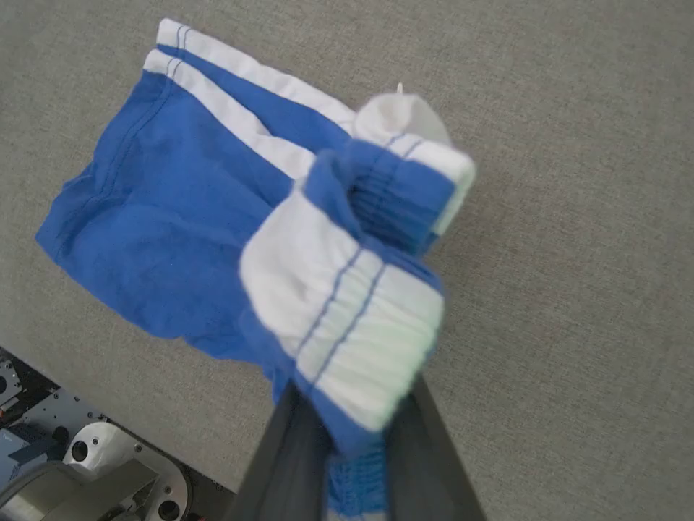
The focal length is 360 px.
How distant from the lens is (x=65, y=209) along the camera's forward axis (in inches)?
8.44

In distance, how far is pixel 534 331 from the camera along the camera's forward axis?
7.99 inches

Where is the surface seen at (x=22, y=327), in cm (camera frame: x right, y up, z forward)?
(-24.6, -5.1, 26.8)

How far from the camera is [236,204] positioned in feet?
0.699

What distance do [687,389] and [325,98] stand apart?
0.276 meters

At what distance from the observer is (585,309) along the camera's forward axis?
200 millimetres

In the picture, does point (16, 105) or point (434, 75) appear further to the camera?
point (16, 105)

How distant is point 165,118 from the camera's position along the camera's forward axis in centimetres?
22.5

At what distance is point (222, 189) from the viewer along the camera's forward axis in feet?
0.703

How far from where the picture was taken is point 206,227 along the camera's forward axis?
214mm

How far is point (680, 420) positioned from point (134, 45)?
42.1 cm

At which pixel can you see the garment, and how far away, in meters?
[178, 210], 0.218 meters

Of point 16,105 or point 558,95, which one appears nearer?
point 558,95

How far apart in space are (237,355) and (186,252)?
70 mm

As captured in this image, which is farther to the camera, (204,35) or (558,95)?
(204,35)

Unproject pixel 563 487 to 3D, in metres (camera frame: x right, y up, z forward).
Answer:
(0.126, -0.132, 0.200)

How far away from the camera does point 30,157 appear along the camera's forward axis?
0.249m
